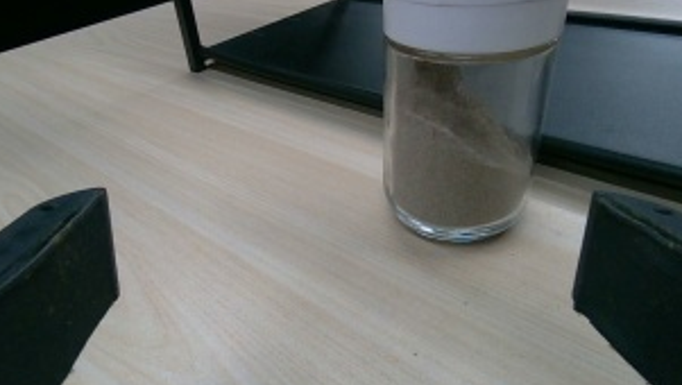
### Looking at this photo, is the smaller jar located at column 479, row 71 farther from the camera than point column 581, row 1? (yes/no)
no

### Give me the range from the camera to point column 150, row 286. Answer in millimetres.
181 millimetres

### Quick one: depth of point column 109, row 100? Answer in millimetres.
322 millimetres

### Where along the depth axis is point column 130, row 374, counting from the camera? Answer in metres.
0.150 metres

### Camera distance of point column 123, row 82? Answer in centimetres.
34.6 centimetres

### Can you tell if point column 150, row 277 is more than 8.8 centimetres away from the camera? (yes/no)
yes

